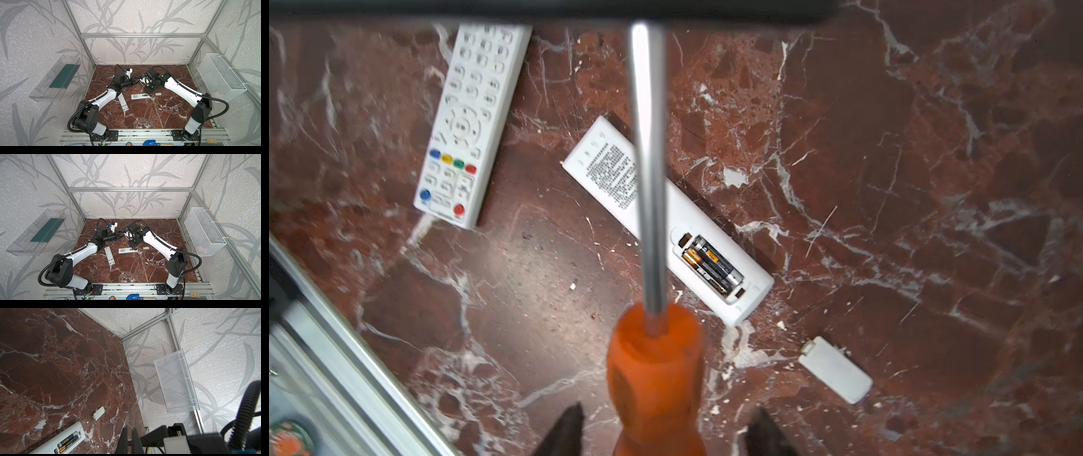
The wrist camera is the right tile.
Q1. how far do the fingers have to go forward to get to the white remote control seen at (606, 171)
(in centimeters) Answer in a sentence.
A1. Ignoring sideways offset, the white remote control seen at (606, 171) is ahead of the fingertips along the gripper's pointing direction by 18.0 centimeters.

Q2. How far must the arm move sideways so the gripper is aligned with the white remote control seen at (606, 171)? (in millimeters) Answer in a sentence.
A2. The side-to-side move that centers the gripper on the white remote control seen at (606, 171) is 38 millimeters to the left.

